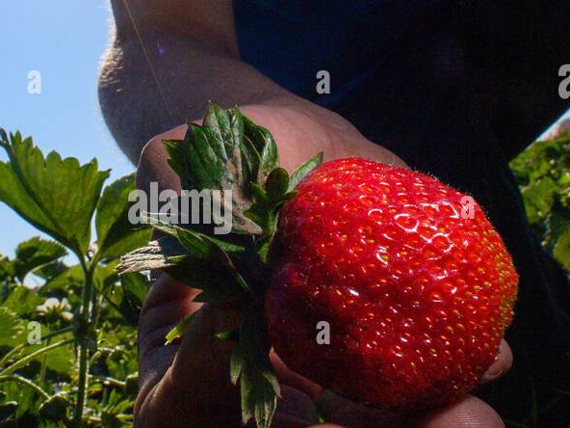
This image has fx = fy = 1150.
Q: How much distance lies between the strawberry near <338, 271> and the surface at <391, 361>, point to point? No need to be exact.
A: 2 centimetres
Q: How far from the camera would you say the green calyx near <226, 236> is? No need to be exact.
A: 20 centimetres
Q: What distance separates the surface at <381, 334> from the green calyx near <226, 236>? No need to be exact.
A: 3 centimetres
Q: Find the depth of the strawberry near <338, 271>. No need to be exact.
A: 19 centimetres
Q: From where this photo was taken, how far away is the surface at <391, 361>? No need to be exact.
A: 20 centimetres
